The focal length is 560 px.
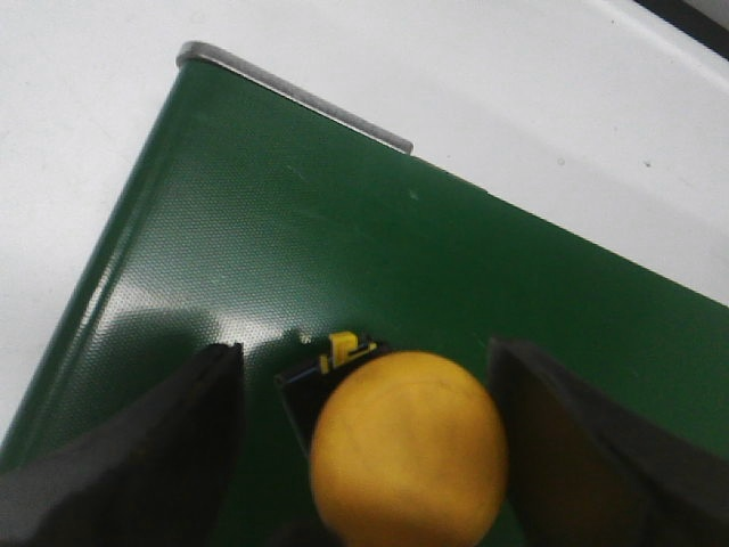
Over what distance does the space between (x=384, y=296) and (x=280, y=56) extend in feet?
0.443

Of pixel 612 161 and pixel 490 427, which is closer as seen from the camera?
pixel 490 427

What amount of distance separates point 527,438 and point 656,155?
0.269 m

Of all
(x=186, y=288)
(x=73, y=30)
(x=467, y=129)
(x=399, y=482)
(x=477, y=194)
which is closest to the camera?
(x=399, y=482)

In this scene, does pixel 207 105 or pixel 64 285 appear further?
pixel 64 285

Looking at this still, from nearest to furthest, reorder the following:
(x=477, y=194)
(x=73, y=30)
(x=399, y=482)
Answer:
(x=399, y=482) < (x=477, y=194) < (x=73, y=30)

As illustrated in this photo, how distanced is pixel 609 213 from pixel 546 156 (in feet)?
0.155

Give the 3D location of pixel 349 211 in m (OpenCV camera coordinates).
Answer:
(-0.005, -0.012, 0.183)

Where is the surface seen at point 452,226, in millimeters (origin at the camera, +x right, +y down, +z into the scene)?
(30, -8, 193)

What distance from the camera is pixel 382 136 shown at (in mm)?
189

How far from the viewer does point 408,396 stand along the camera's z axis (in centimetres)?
10.3

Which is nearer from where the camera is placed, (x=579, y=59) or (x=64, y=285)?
(x=64, y=285)

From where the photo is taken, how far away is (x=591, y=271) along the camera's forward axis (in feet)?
0.681

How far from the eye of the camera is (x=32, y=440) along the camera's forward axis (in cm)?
14.7

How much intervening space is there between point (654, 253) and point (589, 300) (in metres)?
0.126

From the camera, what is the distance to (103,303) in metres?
0.159

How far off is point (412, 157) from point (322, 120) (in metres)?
0.033

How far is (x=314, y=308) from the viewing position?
6.91 inches

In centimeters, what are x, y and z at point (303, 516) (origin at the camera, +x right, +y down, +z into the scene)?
(-1.8, 7.9, 16.6)

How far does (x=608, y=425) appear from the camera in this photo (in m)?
0.081

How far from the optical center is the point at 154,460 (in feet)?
0.259

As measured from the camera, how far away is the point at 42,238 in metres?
0.216

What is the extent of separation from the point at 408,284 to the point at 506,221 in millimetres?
44
